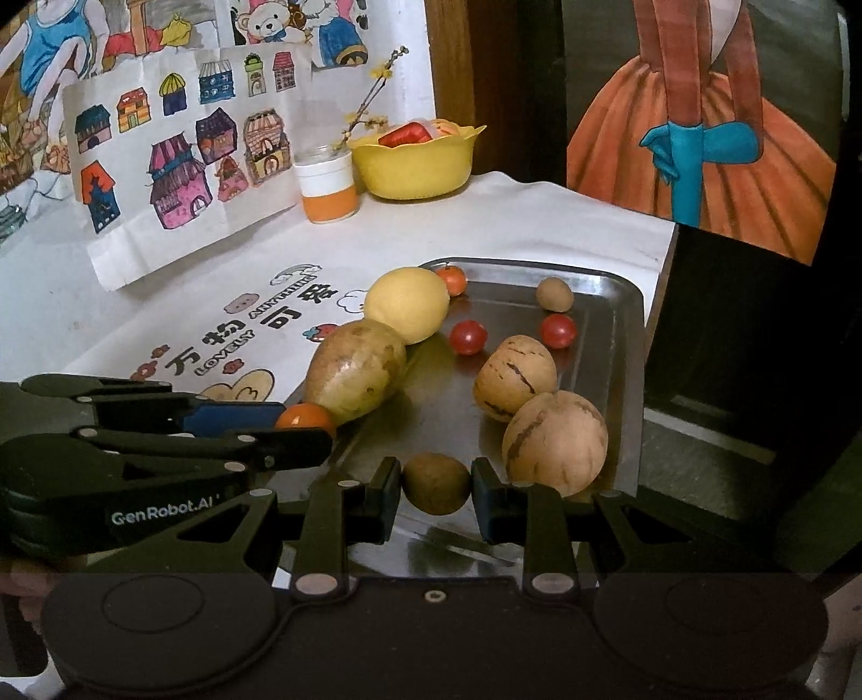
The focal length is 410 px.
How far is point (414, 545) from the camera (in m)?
0.174
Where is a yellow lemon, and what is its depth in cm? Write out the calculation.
Pixel: (408, 300)
Edge pixels: (377, 280), (441, 323)
Size in the image = √((441 − 377)² + (323 − 280)²) = 77 px
True size ≈ 5.4 cm
Distance = focal length × true size ÷ size in the image = 410 × 5.4 ÷ 77 = 28.8 cm
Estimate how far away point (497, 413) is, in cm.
20.9
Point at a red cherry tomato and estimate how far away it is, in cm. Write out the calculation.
Pixel: (468, 336)
Edge pixels: (455, 350), (481, 325)
Size in the image = √((481 − 455)² + (350 − 325)²) = 36 px
True size ≈ 2.5 cm
Distance = focal length × true size ÷ size in the image = 410 × 2.5 ÷ 36 = 28.5 cm
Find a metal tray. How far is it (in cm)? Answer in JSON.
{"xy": [432, 414], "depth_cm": 24.0}
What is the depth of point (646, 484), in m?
0.852
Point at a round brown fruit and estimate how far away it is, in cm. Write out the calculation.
Pixel: (435, 482)
Edge pixels: (436, 454), (436, 515)
Size in the image = 515 − 454 = 61 px
True size ≈ 2.1 cm
Distance = focal length × true size ÷ size in the image = 410 × 2.1 ÷ 61 = 14.1 cm
